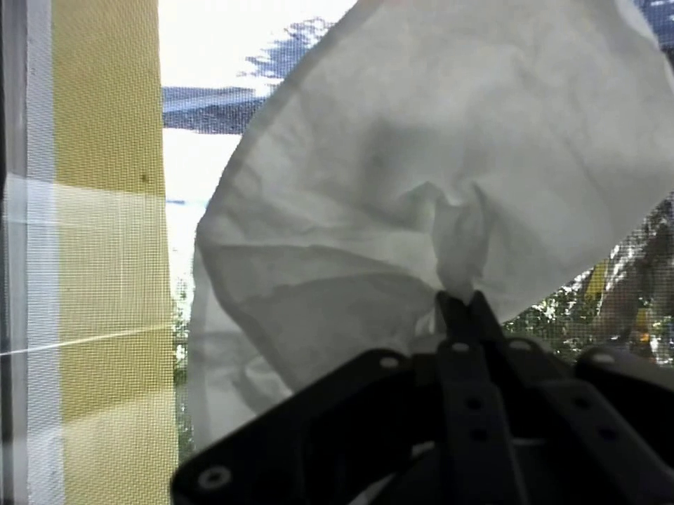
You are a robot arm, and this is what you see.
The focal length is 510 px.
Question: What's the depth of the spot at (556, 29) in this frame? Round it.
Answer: ~15 cm

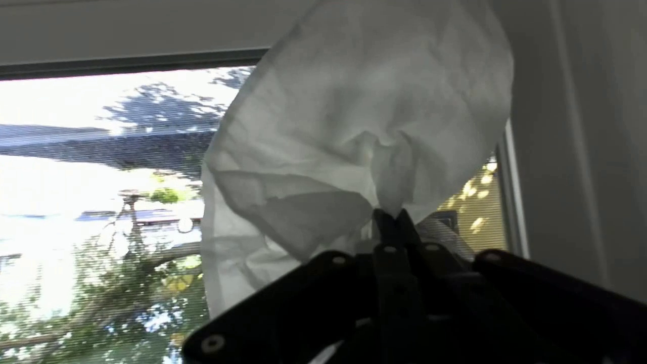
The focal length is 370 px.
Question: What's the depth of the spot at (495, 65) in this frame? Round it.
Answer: ~16 cm

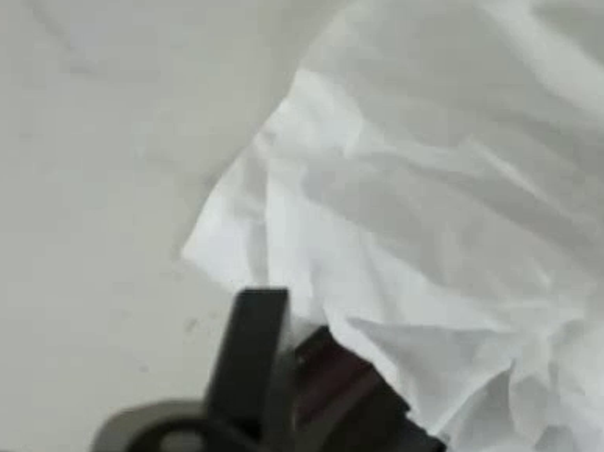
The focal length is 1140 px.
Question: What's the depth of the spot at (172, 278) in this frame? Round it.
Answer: ~22 cm

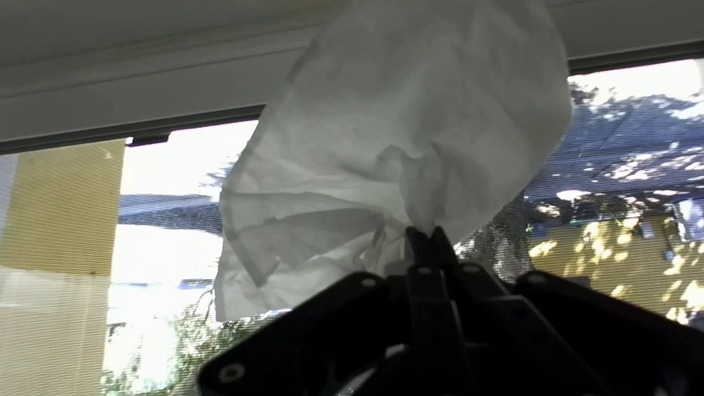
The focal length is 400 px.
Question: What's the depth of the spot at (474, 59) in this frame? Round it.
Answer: ~16 cm

